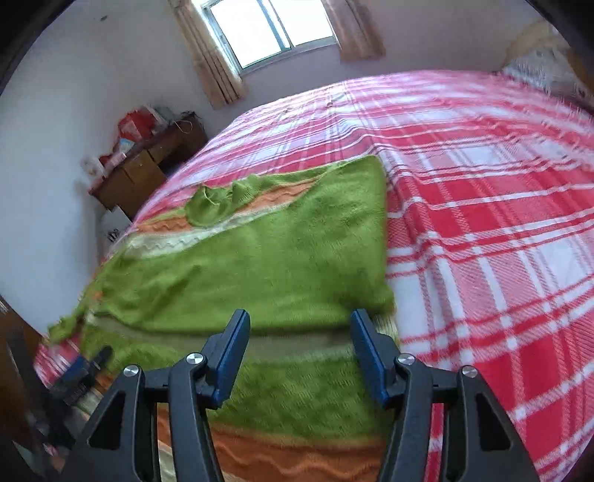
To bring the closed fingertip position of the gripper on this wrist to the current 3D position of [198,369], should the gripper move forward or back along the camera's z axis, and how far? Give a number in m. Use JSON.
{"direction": "back", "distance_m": 0.060}

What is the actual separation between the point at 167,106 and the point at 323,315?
268.5 centimetres

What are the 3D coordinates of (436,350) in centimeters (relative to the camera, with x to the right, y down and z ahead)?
(7.0, 4.8, 9.4)

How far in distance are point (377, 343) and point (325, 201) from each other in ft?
0.419

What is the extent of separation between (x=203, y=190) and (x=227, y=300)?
0.235m

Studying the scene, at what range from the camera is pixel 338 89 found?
723 mm

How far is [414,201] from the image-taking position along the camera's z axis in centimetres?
16.0

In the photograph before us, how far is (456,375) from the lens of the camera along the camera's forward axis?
0.064 meters

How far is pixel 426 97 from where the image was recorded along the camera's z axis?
0.368m

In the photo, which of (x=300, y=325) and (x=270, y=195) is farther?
(x=270, y=195)

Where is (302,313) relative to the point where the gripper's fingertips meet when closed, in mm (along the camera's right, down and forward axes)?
(1, -3, 1)

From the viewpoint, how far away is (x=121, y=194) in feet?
4.208

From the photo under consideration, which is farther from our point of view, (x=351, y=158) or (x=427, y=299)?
(x=351, y=158)

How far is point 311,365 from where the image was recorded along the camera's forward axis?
0.112 m

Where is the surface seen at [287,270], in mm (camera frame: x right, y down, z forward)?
(-7, 10, 158)

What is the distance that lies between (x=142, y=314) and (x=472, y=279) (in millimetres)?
281

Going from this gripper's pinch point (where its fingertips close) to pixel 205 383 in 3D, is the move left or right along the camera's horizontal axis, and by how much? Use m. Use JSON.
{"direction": "left", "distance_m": 0.034}

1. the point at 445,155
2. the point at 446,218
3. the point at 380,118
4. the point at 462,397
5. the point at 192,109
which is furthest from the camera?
the point at 192,109

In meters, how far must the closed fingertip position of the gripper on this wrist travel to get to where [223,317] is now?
0.062

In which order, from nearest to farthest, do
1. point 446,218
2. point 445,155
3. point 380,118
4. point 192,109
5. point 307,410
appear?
point 307,410 < point 446,218 < point 445,155 < point 380,118 < point 192,109

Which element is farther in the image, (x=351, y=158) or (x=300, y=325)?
(x=351, y=158)

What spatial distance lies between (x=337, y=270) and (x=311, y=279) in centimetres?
1.8

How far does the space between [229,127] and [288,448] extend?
3.583 ft

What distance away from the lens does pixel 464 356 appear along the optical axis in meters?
0.083

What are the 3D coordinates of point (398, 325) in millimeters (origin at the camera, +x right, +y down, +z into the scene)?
(54, 38, 111)

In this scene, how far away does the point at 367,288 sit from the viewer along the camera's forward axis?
11.8 centimetres

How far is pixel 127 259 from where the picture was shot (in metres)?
0.282
